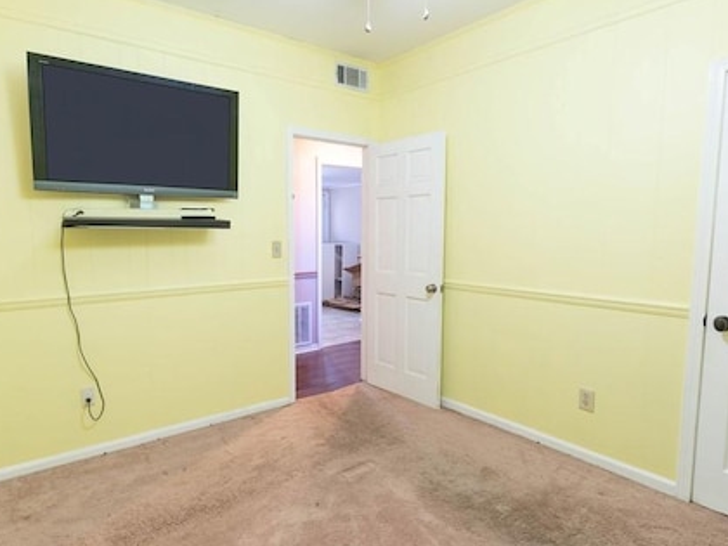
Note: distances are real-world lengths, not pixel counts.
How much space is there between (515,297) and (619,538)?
4.68ft

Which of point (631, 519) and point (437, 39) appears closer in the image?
point (631, 519)

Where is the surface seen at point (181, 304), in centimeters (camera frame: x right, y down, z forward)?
(-119, 20, 305)

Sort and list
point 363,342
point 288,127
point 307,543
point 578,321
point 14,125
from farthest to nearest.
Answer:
point 363,342 → point 288,127 → point 578,321 → point 14,125 → point 307,543

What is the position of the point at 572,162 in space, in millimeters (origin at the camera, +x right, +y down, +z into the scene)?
(1185, -634, 2851)

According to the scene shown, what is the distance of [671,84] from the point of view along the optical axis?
2.46 m

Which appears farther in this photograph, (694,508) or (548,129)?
(548,129)

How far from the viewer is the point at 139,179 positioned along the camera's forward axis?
107 inches

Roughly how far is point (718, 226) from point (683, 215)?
0.15 metres

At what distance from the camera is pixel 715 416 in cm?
239

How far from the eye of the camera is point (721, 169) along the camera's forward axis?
2305mm

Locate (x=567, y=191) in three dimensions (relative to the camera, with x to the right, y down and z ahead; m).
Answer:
(1.17, -0.47, 2.88)

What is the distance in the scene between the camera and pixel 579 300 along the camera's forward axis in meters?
2.85

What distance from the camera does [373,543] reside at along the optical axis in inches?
80.9

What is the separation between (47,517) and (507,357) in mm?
2718

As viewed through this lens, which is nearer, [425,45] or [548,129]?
[548,129]

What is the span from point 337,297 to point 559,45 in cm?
618

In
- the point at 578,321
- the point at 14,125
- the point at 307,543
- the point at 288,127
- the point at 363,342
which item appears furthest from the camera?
the point at 363,342

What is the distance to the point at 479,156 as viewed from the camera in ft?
10.9

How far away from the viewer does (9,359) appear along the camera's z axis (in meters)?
2.45

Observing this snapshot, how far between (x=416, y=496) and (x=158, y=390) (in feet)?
5.59

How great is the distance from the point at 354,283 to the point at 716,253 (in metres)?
6.28

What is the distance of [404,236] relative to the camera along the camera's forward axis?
3.78m
